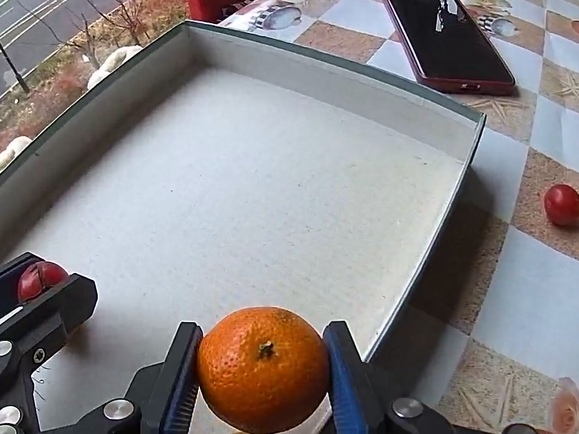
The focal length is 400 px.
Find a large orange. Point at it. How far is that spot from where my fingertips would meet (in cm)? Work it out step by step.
Where the fingertips would meet: at (264, 343), depth ≈ 12.9 cm
Large orange: at (261, 359), depth ≈ 9.4 cm
Forward = object depth - fingertip depth = 9.4 - 12.9 = -3.5 cm
Right of the fingertips ≈ -0.1 cm
Down from the fingertips ≈ -0.6 cm
Distance = √(forward² + right² + down²) = √((-3.5)² + (-0.1)² + (-0.6)²) = 3.6 cm
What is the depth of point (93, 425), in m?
0.070
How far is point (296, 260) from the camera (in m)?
0.174
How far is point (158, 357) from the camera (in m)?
0.156
